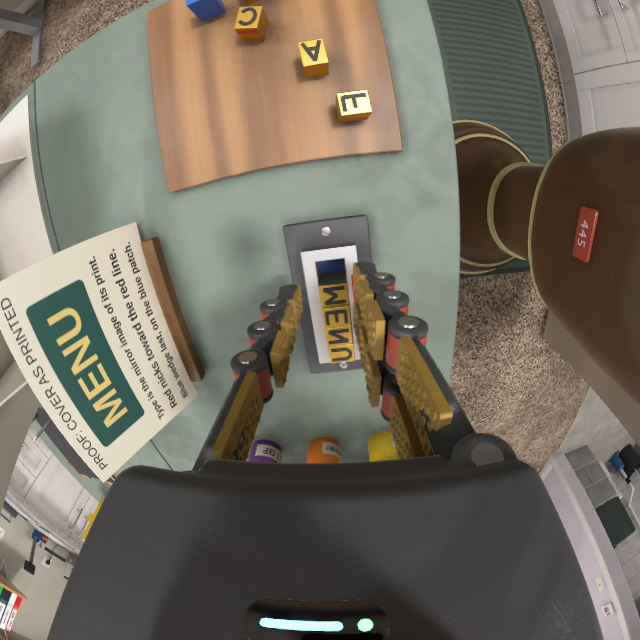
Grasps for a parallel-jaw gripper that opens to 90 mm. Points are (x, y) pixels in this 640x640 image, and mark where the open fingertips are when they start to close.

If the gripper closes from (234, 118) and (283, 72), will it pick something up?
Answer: No

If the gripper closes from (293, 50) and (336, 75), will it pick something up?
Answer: Yes

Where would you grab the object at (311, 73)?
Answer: [[288, 67], [341, 58]]

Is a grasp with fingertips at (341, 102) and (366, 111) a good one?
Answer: No

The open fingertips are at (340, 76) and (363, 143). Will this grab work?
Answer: Yes

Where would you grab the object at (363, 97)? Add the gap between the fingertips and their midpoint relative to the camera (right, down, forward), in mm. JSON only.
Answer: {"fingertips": [[322, 113], [382, 106]], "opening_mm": 45, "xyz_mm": [24, -157, 180]}

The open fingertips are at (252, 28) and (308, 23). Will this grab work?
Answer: No

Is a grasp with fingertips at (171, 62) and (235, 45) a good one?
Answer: No

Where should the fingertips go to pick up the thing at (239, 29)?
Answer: [[230, 28], [279, 29]]

